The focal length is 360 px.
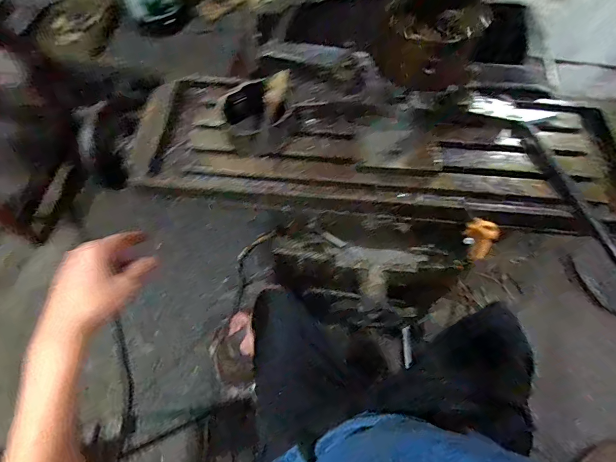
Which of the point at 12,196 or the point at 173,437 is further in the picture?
the point at 12,196

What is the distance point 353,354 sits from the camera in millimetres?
675

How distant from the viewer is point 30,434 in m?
0.270

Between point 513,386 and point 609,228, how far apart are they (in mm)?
299

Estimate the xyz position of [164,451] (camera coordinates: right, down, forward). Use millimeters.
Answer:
(-462, 710, 1146)

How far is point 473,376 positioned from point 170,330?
3.515 ft

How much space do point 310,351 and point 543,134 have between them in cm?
55.4

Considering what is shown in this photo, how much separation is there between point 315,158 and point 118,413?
1.136 meters

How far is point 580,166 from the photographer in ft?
1.945

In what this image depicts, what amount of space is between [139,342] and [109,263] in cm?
107.6

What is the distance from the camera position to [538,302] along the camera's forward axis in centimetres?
146.7

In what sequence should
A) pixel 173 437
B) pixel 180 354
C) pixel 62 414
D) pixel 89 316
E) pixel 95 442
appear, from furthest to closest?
1. pixel 180 354
2. pixel 173 437
3. pixel 95 442
4. pixel 89 316
5. pixel 62 414

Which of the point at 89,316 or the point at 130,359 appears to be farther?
the point at 130,359

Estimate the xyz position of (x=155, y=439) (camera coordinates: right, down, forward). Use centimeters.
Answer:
(-49.7, 68.0, 116.0)

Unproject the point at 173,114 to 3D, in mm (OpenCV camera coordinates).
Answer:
(-229, -198, 607)

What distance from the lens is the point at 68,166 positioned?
4.855 feet

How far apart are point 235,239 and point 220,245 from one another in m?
0.064

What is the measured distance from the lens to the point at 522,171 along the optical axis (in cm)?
59.2

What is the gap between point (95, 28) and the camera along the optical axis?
1305 millimetres

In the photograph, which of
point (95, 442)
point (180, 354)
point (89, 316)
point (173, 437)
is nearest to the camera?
point (89, 316)

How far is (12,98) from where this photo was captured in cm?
130.8

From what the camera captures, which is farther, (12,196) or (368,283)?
(12,196)

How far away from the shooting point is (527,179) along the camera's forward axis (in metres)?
0.558
